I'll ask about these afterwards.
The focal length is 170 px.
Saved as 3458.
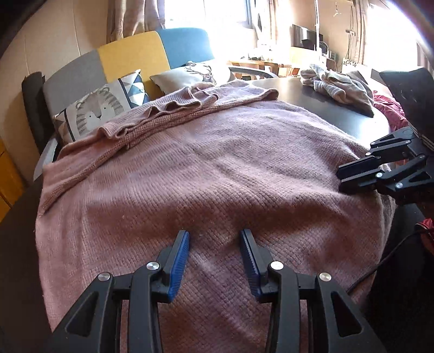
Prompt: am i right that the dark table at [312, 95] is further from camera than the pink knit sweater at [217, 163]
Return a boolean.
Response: True

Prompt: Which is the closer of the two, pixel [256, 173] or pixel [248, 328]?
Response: Pixel [248, 328]

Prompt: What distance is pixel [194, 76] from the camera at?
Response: Around 74.9 centimeters

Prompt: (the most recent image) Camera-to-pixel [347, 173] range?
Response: Around 14.1 centimeters

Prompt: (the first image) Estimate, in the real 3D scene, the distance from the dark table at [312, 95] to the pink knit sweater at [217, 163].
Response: Around 49.3 centimeters

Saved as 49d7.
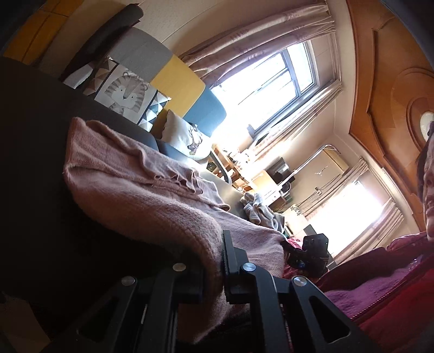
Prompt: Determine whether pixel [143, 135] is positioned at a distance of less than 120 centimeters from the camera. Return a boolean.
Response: True

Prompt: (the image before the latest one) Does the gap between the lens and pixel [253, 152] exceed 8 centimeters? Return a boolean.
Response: True

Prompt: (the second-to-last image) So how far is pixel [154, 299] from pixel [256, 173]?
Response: Around 13.4 centimeters

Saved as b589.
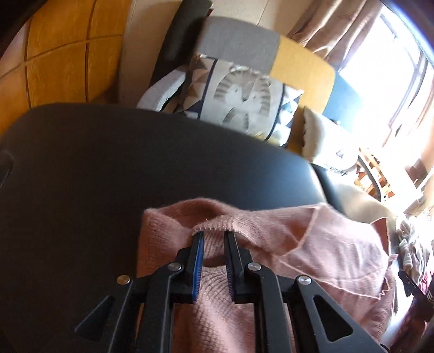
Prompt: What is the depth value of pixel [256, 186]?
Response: Around 24.6 centimeters

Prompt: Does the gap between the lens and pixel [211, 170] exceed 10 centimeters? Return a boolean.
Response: True

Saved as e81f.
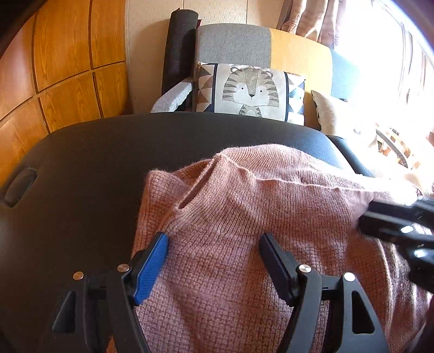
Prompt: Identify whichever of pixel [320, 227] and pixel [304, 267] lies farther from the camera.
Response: Pixel [320, 227]

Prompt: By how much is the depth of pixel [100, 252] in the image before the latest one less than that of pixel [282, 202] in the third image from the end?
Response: 312.2 centimeters

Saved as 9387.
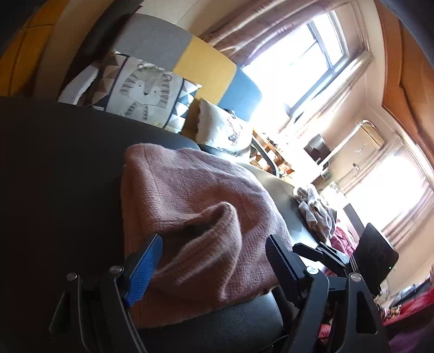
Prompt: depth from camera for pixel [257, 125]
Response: Around 156.8 centimeters

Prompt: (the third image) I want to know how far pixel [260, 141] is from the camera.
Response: Around 32.9 centimeters

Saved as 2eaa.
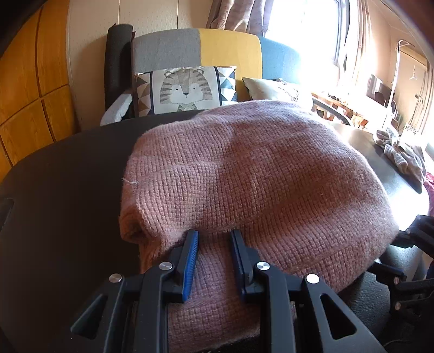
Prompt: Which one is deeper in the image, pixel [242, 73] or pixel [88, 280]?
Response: Pixel [242, 73]

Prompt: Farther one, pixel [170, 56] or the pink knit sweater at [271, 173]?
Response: Pixel [170, 56]

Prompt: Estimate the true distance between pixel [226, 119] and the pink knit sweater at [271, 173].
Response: Around 9.4 centimeters

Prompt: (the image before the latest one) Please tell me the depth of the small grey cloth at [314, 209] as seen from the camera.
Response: Around 73.5 centimeters

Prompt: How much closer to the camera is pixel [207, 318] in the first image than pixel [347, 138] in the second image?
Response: 259.7 centimeters

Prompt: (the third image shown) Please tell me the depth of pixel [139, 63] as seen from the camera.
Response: Around 78.0 centimeters

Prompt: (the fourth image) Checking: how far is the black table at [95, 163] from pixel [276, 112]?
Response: Around 68.9 centimeters

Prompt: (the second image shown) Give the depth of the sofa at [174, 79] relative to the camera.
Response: Around 91.5 centimeters

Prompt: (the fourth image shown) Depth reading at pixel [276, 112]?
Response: Around 63.7 centimeters

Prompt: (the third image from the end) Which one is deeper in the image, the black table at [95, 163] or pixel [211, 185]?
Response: The black table at [95, 163]

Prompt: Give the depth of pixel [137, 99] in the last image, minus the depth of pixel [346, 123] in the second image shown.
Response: -168.1 centimeters

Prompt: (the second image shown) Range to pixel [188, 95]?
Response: Around 105.8 centimeters

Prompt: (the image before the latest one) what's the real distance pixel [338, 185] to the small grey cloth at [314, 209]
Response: Around 278.4 centimeters

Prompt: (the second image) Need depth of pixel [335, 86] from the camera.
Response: Around 162.0 centimeters

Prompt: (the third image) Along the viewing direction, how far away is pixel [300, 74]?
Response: Around 60.3 centimeters

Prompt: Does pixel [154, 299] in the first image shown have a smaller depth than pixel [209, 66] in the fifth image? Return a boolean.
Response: True

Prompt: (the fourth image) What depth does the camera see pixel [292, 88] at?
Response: Around 59.3 centimeters

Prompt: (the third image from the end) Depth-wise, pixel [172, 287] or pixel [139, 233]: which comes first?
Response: Pixel [172, 287]

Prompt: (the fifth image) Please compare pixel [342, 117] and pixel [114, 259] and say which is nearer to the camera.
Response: Pixel [114, 259]

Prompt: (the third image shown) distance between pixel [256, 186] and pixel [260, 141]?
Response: Around 13.1 centimeters

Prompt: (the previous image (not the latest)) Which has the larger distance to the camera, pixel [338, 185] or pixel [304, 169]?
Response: Pixel [338, 185]

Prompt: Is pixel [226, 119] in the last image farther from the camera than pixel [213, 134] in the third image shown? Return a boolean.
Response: False

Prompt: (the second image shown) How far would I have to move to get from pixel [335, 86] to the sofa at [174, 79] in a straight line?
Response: Around 236.3 centimeters

